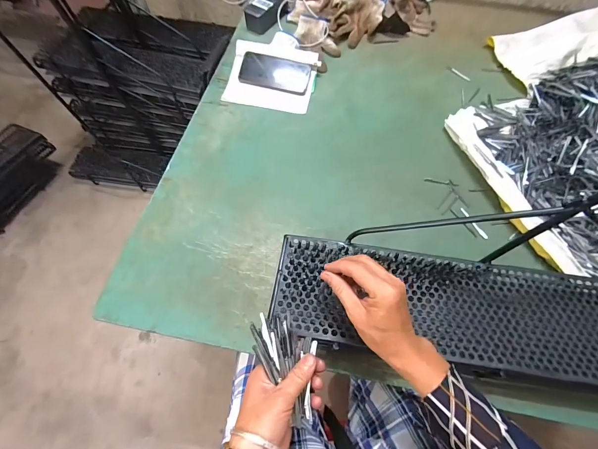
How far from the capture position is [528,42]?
0.766 m

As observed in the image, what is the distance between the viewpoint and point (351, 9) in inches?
30.77

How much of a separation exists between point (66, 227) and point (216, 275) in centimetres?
99.7

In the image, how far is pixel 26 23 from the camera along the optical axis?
1455 millimetres

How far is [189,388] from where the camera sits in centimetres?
94.4

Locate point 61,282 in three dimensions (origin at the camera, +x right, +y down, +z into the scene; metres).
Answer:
(-0.869, 0.213, 1.069)

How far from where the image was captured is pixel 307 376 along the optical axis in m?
0.314

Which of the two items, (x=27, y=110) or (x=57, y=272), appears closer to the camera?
(x=57, y=272)

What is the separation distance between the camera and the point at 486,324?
1.314 feet

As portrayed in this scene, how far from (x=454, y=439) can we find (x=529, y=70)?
83.8cm

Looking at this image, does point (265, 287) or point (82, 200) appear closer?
point (265, 287)

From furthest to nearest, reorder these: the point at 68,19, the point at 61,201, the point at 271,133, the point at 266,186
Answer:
the point at 61,201 > the point at 68,19 > the point at 271,133 > the point at 266,186

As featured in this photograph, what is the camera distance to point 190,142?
605 millimetres

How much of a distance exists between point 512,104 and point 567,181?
22.3 centimetres

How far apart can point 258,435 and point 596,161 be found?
734 millimetres

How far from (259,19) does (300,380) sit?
0.852 metres

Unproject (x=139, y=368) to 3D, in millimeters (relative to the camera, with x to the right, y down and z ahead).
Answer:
(-534, 483, 980)

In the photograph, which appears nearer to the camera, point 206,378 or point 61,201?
point 206,378

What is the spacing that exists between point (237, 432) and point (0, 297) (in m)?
1.266

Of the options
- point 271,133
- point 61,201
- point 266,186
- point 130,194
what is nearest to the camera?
point 266,186

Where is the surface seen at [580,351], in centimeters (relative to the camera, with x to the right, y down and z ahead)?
(37.3, 16.8, 38.7)

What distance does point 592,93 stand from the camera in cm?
60.3

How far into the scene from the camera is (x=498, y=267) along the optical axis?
0.429 meters
